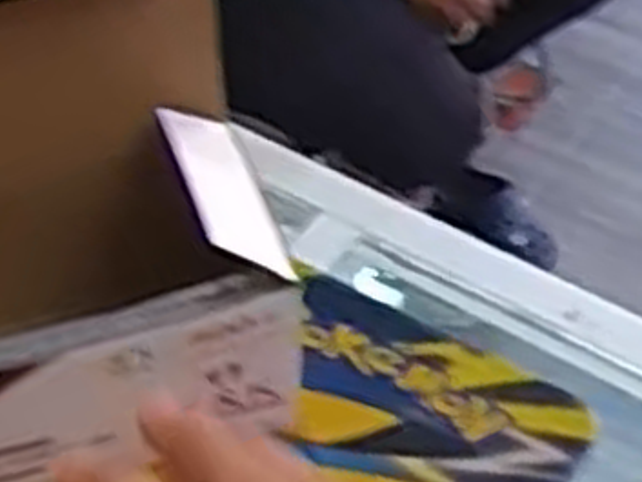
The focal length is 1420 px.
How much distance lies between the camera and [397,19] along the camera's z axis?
1.59m

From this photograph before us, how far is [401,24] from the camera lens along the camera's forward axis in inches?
62.94

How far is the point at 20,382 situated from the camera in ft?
1.76

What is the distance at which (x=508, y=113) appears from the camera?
215.4 centimetres

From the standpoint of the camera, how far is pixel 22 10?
1.686 feet

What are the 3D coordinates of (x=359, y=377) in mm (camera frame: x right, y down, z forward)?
(16, 60, 633)

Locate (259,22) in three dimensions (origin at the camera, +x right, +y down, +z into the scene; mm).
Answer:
(-68, -240, 1566)

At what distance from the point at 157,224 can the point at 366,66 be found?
3.401ft

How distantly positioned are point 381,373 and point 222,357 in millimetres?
104

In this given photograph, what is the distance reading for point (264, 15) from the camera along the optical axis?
5.121ft

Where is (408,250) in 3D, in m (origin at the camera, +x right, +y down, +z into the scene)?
(0.041, 0.004, 0.690)

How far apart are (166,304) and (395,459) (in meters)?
0.13

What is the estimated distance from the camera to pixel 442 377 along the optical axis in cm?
64.0

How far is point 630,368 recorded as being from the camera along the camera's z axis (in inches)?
25.73

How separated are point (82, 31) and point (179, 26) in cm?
3.9

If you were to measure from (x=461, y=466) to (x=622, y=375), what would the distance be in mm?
95

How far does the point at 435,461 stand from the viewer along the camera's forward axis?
610 mm

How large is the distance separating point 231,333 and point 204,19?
0.405 feet
